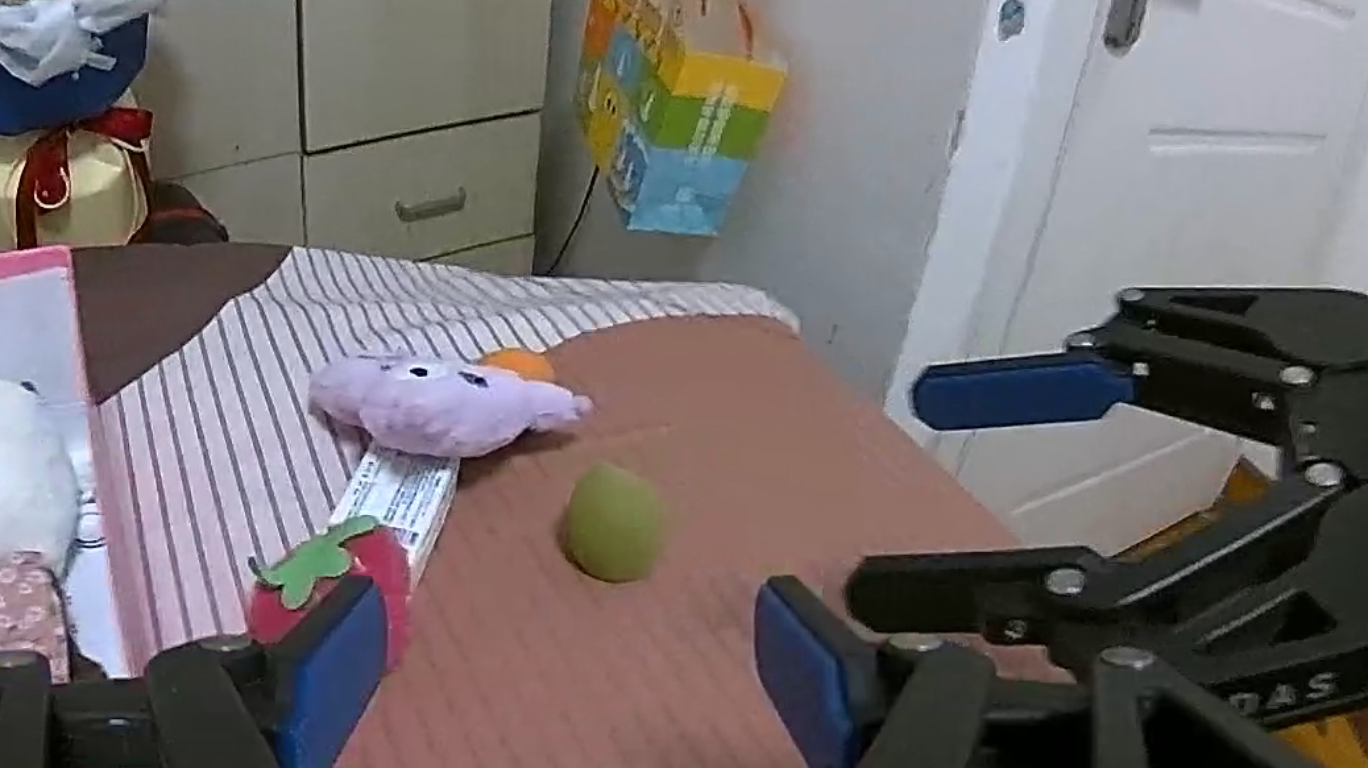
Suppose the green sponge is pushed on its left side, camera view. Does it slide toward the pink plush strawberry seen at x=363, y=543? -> no
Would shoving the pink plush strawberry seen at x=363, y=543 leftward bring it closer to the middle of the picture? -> no
